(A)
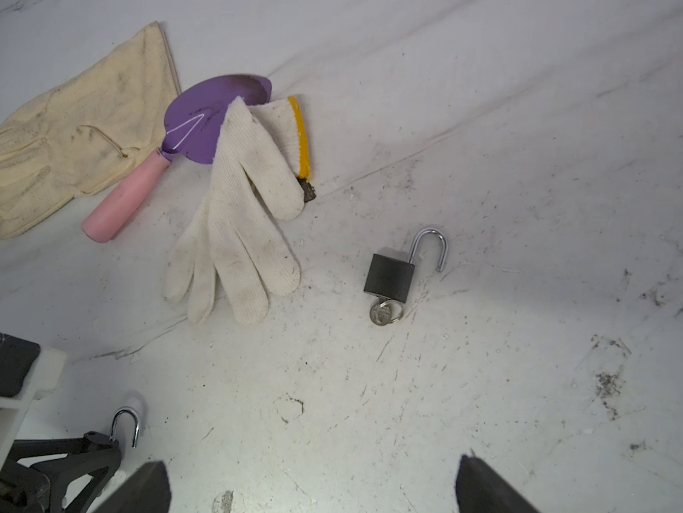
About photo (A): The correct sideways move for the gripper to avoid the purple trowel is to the right.
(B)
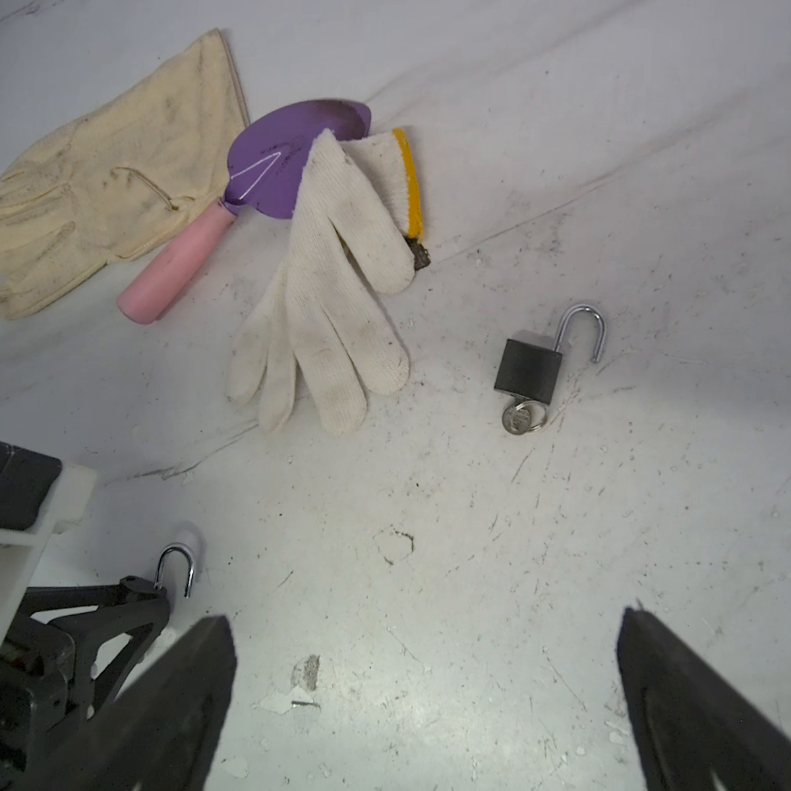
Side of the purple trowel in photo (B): left.
